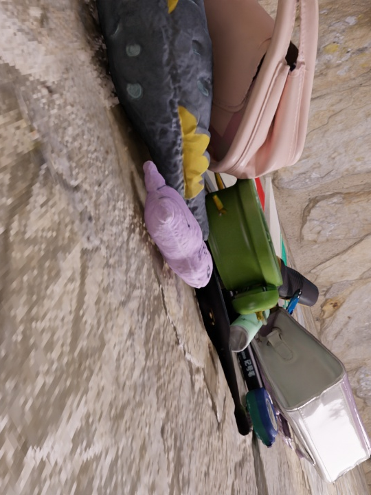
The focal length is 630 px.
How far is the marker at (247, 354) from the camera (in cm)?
72.2
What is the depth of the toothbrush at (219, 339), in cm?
59.7
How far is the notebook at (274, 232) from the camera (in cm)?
92.7
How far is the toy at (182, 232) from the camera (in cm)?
51.8
